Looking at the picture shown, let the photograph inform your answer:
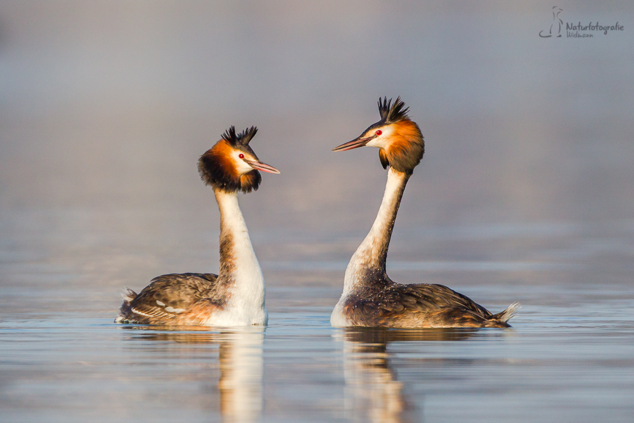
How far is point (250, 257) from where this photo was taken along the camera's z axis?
44.1 feet

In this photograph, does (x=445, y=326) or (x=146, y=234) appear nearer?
(x=445, y=326)

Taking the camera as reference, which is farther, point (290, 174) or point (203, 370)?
point (290, 174)

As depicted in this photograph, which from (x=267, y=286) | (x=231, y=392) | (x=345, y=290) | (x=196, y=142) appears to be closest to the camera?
(x=231, y=392)

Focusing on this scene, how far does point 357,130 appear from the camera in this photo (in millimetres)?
42094

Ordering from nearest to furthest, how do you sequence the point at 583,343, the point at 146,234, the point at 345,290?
the point at 583,343
the point at 345,290
the point at 146,234

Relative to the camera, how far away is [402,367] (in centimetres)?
1014

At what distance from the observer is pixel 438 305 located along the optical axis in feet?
42.1

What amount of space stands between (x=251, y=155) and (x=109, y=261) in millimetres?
5717

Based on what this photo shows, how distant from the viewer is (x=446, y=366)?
10117 millimetres

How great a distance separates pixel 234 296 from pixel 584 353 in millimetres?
3706

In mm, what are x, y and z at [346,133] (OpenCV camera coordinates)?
(883, -2337, 42031)

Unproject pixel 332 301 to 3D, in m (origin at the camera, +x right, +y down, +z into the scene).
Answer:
(0.17, 0.98, 15.29)

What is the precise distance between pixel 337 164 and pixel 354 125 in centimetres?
959

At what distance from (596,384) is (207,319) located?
4884 mm

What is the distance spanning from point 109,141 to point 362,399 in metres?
38.4

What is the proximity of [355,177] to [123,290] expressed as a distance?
706 inches

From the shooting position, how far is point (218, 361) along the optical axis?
10.6 m

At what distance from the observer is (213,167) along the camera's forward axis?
1375 centimetres

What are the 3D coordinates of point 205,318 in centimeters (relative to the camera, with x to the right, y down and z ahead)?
(-105, 101, 1327)

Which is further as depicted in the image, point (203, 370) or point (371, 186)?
point (371, 186)

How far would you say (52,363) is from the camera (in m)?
10.5

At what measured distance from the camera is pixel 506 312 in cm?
1263
